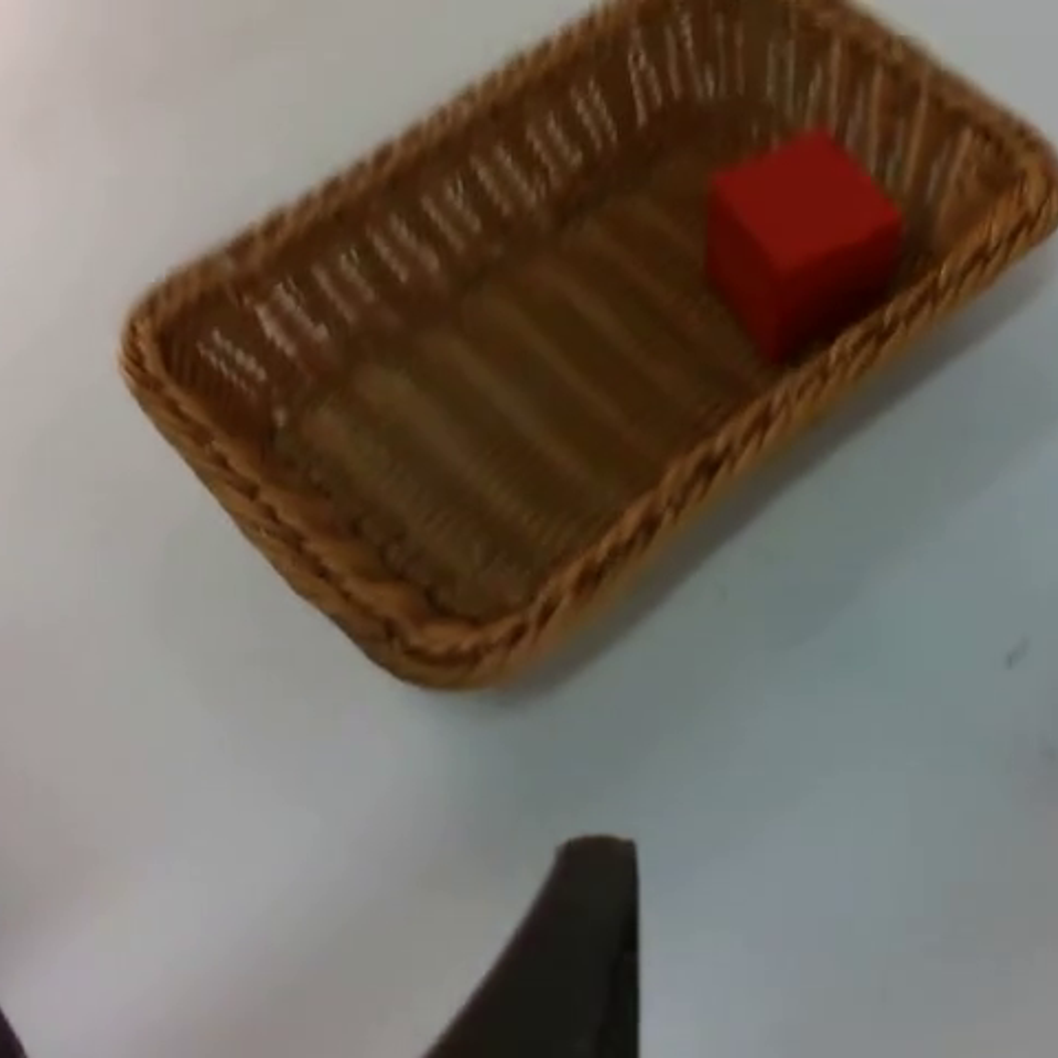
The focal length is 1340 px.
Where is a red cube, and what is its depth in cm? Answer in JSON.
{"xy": [803, 230], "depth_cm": 45.3}
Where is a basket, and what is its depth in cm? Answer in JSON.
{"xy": [461, 384], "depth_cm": 49.8}
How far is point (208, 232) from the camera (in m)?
0.561
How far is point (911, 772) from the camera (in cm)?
42.5
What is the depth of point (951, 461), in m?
0.484
